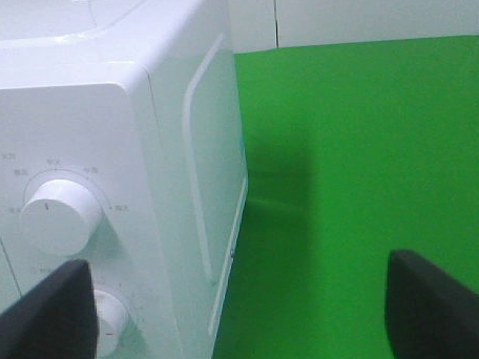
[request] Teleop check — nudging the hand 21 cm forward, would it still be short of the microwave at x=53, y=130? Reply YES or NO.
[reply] NO.
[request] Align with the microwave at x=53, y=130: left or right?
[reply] left
